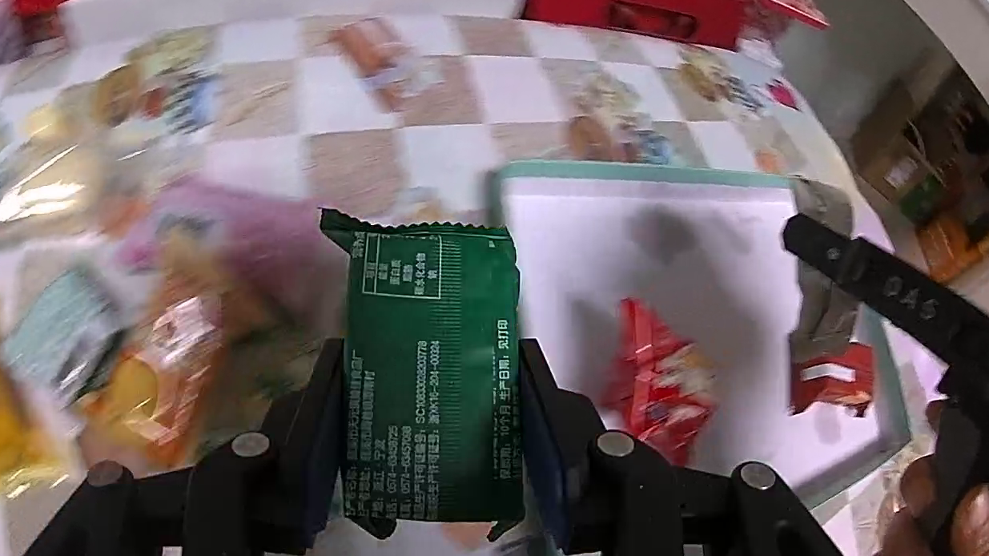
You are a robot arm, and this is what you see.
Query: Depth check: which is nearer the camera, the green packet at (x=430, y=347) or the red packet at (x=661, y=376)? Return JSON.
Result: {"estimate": "green packet"}
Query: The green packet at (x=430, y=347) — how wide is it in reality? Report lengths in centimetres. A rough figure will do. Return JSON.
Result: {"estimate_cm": 4}
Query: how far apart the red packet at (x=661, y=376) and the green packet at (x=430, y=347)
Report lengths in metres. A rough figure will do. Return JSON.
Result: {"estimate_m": 0.14}
